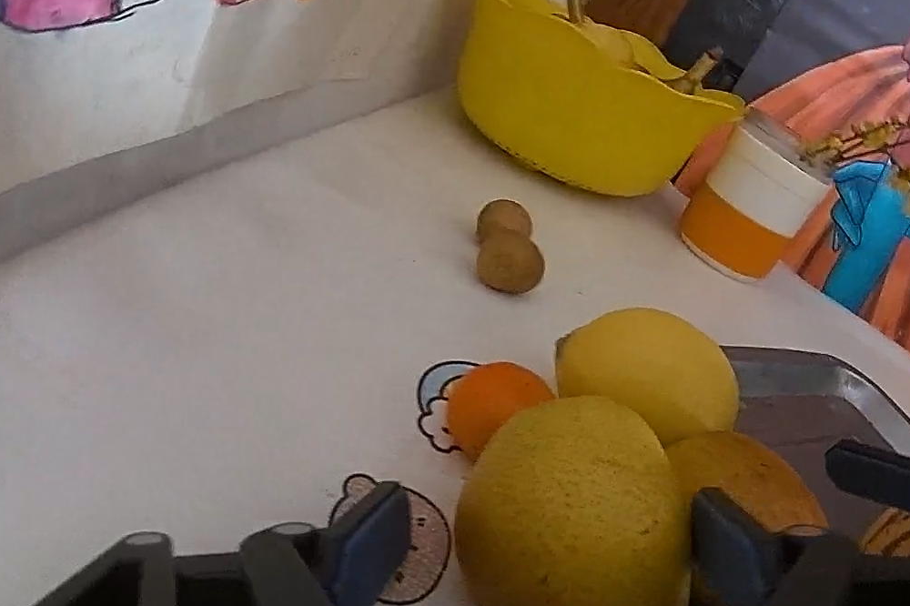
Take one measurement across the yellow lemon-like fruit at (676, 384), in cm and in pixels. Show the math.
Actual size ~ 6.1 cm
Edge pixels: (568, 333), (738, 414)
Apparent size = sqrt((738 - 568)**2 + (414 - 333)**2) = 188 px
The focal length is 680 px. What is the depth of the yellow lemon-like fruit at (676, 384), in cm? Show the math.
Distance = focal length * actual size / apparent size = 680 * 6.1 / 188 = 22.1 cm
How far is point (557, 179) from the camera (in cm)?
42.1
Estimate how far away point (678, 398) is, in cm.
19.9
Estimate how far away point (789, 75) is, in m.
0.712
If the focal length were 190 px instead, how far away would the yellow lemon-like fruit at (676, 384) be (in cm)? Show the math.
Distance = focal length * actual size / apparent size = 190 * 6.1 / 188 = 6.2 cm
